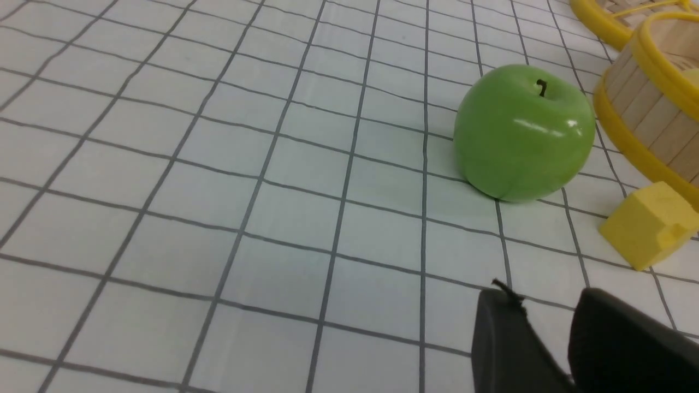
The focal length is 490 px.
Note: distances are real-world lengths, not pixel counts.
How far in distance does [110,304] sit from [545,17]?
0.543 m

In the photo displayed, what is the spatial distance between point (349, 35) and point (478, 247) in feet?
0.753

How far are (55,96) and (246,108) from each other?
0.356 ft

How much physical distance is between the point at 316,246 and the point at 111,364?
0.106 m

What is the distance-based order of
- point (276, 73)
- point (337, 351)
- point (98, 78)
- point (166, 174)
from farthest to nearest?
1. point (276, 73)
2. point (98, 78)
3. point (166, 174)
4. point (337, 351)

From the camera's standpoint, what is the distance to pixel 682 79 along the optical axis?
337 millimetres

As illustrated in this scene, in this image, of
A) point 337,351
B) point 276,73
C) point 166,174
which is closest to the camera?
point 337,351

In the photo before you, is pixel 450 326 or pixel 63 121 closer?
pixel 450 326

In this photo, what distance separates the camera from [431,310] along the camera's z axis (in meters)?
0.248

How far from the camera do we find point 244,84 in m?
0.338

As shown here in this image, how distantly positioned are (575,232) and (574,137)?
0.072 meters

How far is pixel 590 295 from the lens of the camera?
4.32 inches

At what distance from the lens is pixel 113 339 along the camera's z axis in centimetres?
20.0

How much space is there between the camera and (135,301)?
213 millimetres

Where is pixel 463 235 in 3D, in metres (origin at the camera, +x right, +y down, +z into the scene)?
(0.065, 0.019, 0.290)

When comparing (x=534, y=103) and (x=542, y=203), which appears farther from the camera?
(x=542, y=203)

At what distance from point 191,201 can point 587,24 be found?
495 mm

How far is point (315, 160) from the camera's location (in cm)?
30.4

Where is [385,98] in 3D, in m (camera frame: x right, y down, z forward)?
(0.025, -0.078, 0.369)

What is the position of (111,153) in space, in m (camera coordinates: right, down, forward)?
(-0.130, -0.027, 0.267)

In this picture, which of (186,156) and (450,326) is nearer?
(450,326)

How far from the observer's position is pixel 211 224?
0.251 m

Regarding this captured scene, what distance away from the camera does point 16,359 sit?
0.611 ft
